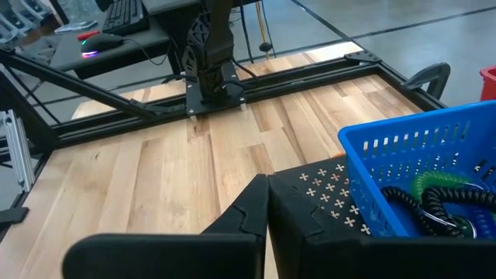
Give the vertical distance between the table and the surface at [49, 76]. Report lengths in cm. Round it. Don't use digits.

fifteen centimetres

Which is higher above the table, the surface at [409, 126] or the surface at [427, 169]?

the surface at [409, 126]

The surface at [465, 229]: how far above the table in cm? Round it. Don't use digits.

sixteen centimetres

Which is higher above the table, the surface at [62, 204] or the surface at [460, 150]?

the surface at [460, 150]

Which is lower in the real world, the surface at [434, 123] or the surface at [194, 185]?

the surface at [194, 185]

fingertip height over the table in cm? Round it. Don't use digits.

twenty-two centimetres

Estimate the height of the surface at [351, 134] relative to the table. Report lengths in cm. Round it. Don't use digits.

nineteen centimetres

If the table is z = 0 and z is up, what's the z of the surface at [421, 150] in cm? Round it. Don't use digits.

seventeen centimetres

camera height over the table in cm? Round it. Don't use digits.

thirty-one centimetres

